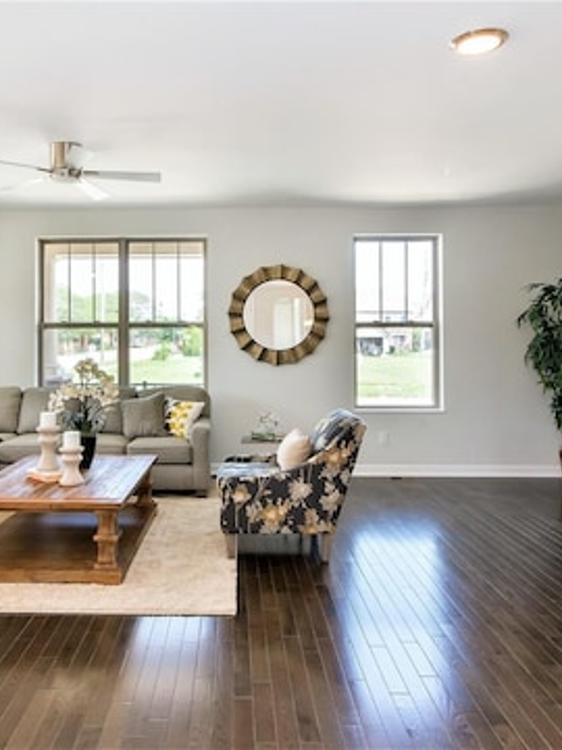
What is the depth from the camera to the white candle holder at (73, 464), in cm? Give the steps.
Edge pixels: (71, 448), (71, 487)
True span parallel to the image plane ≈ 23.3 cm
Apparent span = 487 − 448 = 39 px
Focal length ≈ 620 px
Depth = focal length × true span / apparent span = 620 × 23.3 / 39 = 370.4 cm
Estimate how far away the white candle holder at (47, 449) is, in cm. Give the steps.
Edge pixels: (54, 424), (41, 482)
True span parallel to the image plane ≈ 37.9 cm
Apparent span = √((54 − 41)² + (482 − 424)²) = 59 px
Depth = focal length × true span / apparent span = 620 × 37.9 / 59 = 398.3 cm
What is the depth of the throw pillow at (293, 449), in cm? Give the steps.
Edge pixels: (293, 429), (293, 468)
True span parallel to the image plane ≈ 25.1 cm
Apparent span = 468 − 429 = 39 px
Depth = focal length × true span / apparent span = 620 × 25.1 / 39 = 399.0 cm
